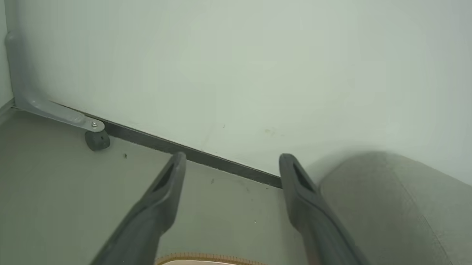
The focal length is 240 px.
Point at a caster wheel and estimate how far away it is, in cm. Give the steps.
Pixel: (98, 140)
Edges: (86, 141), (110, 140)
Size in the image = sqrt((110 - 86)^2 + (141 - 140)^2) = 24 px
True size: about 6.0 cm
Distance = focal length * true size / size in the image = 240 * 6.0 / 24 = 60.0 cm
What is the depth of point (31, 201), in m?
0.475
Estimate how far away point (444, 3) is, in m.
0.453
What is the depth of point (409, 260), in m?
0.456
